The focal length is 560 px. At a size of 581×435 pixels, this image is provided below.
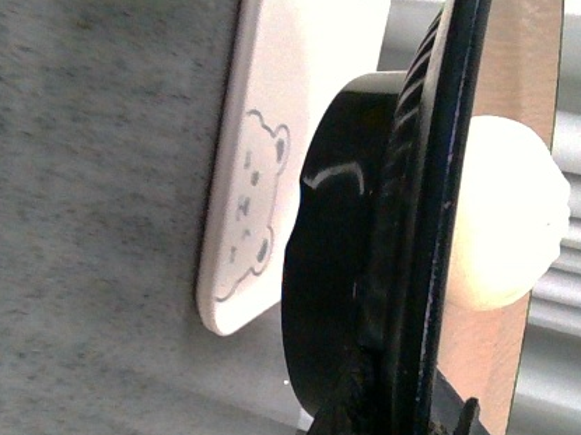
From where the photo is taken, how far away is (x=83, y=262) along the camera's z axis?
0.679 ft

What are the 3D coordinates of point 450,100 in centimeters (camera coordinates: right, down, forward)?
(2.0, -1.5, 7.0)

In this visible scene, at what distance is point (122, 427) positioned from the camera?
0.259 meters

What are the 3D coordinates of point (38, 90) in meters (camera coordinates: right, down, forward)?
(-0.074, -0.038, 0.171)

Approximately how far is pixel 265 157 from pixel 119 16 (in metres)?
0.156

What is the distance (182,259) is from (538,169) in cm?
18.4

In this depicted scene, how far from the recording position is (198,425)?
0.350 m

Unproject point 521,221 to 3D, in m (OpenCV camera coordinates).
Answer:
(0.061, 0.001, 0.143)

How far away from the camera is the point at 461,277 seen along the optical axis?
0.147 metres

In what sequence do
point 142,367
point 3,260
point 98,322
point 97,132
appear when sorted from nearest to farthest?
point 3,260 → point 97,132 → point 98,322 → point 142,367

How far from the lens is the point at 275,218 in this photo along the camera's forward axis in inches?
15.23

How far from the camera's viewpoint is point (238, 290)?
1.148 feet

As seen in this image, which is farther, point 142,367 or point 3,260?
point 142,367

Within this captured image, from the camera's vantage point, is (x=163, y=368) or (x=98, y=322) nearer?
(x=98, y=322)

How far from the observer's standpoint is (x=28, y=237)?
0.585ft

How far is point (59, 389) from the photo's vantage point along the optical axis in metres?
0.209

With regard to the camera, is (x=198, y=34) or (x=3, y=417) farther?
(x=198, y=34)

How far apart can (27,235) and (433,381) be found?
147mm

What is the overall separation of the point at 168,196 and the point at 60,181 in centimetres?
7.1

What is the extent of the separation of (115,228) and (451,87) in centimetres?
17.7

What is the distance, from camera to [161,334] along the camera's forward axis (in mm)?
278

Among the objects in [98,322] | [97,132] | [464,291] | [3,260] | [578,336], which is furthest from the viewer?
[578,336]

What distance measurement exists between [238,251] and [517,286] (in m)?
0.211
